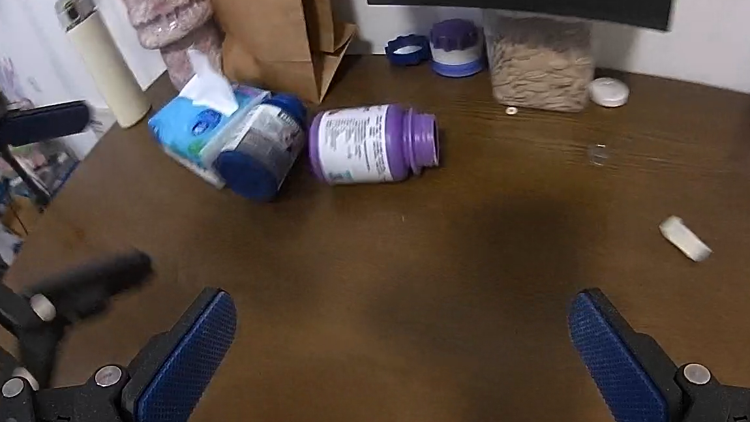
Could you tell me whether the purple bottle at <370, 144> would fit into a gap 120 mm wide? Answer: Yes
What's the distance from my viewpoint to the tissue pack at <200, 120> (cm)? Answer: About 37 cm
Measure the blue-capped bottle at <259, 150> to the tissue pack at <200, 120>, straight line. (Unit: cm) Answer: About 10 cm
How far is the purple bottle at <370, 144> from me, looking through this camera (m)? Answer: About 0.30 m
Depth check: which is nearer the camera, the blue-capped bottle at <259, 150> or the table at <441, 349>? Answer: The table
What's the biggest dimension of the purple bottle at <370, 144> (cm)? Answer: About 10 cm
